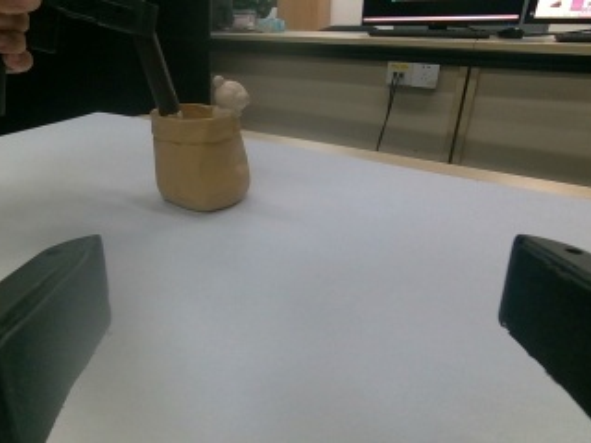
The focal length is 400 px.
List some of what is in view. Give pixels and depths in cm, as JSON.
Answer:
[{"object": "cup", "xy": [202, 157], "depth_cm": 31.8}]

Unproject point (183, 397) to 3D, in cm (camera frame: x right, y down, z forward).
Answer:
(-5.0, 7.9, 17.6)

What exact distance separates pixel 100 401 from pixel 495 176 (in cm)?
48.7

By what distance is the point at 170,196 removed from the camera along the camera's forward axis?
1.125 ft

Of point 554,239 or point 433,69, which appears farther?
point 433,69

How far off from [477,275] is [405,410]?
0.410ft

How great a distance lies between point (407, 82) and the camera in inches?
56.64

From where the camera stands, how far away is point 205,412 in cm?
17.1

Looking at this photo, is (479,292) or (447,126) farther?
(447,126)

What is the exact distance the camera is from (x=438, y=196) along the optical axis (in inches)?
15.05

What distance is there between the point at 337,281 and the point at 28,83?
3.558ft

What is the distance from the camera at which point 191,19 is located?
1366mm

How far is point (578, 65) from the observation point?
47.90 inches

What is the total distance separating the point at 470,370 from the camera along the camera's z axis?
199 millimetres

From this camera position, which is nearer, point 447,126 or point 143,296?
point 143,296

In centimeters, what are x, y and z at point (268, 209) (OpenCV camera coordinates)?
(-2.4, -1.0, 34.9)

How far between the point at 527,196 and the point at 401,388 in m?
0.279

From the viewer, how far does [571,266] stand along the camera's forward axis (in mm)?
76
